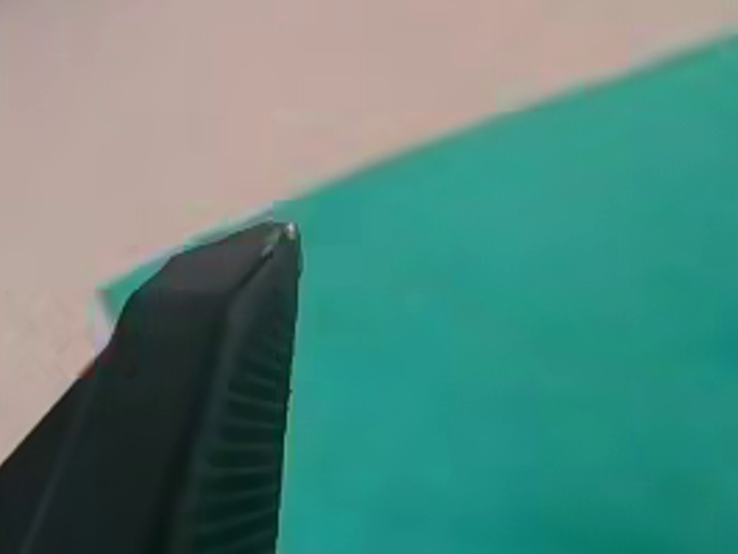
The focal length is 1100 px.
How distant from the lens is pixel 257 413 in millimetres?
82

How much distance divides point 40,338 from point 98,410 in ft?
0.745

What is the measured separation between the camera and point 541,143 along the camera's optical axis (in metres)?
0.302

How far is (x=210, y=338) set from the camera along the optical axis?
0.256ft

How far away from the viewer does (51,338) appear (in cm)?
29.0

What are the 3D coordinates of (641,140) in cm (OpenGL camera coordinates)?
(7.5, 3.8, -29.6)

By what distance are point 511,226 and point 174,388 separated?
0.705 ft

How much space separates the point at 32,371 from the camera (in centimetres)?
28.2

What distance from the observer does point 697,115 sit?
11.71 inches

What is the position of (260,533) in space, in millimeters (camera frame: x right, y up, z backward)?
(-8, -18, -83)

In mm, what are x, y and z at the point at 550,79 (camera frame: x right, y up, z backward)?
(56, 61, -331)

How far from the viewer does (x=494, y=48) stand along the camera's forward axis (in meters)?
0.345

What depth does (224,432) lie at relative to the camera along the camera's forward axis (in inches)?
2.89

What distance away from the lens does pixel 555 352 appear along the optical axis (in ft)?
0.816
